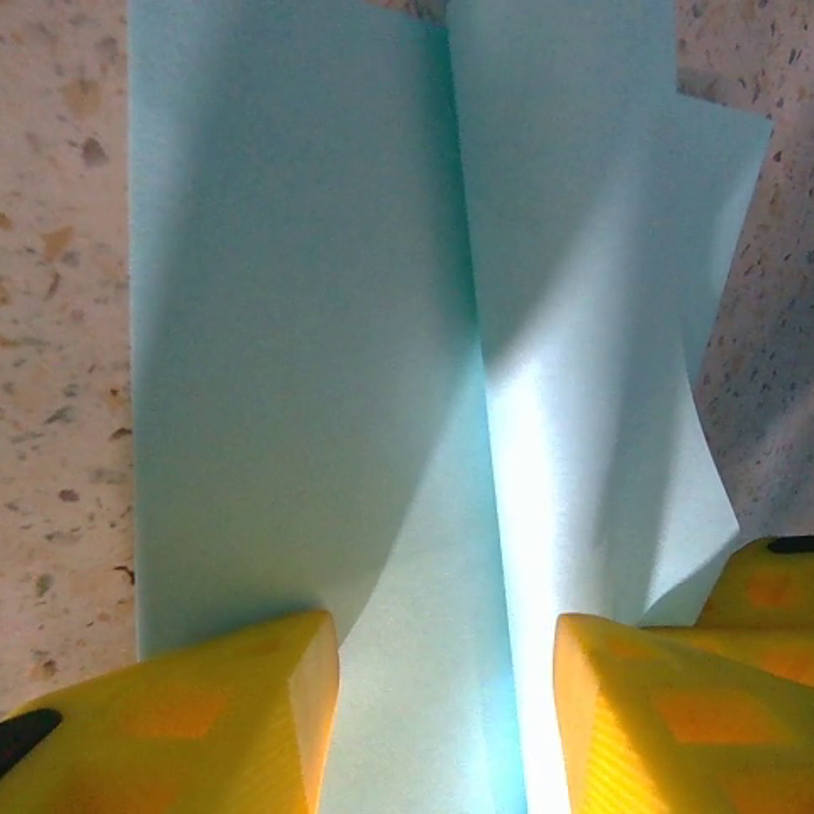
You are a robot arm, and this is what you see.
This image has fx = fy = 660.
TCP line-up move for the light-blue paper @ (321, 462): left by 1.5 centimetres and up by 2.9 centimetres
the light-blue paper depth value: 8.2 centimetres
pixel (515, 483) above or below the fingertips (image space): above
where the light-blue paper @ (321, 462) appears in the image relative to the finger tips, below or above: above
